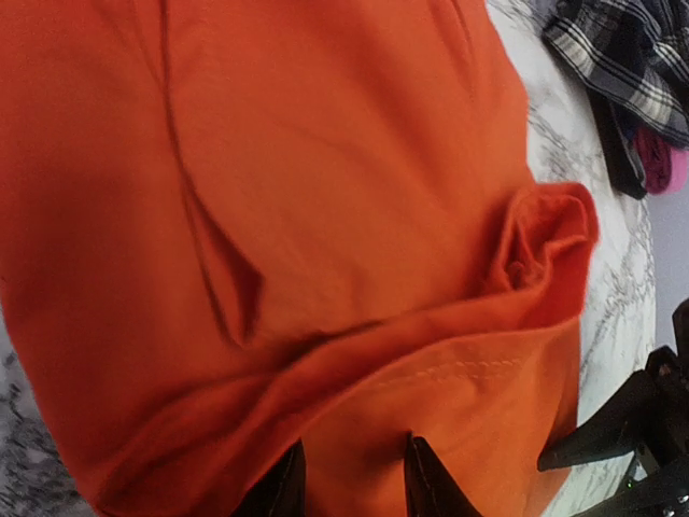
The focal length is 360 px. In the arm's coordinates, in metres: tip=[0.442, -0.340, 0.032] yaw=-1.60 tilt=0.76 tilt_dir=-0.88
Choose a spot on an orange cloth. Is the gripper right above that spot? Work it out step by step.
Orange cloth: pixel (264, 245)
Spot straight below the gripper: (336, 443)
Error right in the image ≈ -0.021 m
Error up in the image ≈ 0.058 m
Image right, in the arm's axes = (cos(yaw), sin(yaw)) = (cos(-1.60), sin(-1.60)) = (-0.029, -1.000)
Image up, in the arm's axes = (-sin(yaw), cos(yaw)) = (1.000, -0.029)
Move = error right · image right + error up · image up = -0.021 · (-0.029, -1.000) + 0.058 · (1.000, -0.029) = (0.059, 0.019) m
Target = tip + move = (0.442, -0.340) + (0.059, 0.019) = (0.501, -0.321) m
Length of the move = √(0.059² + 0.019²) = 0.062 m
Lined up (within 0.02 m)? 0.062 ≥ 0.02, so no
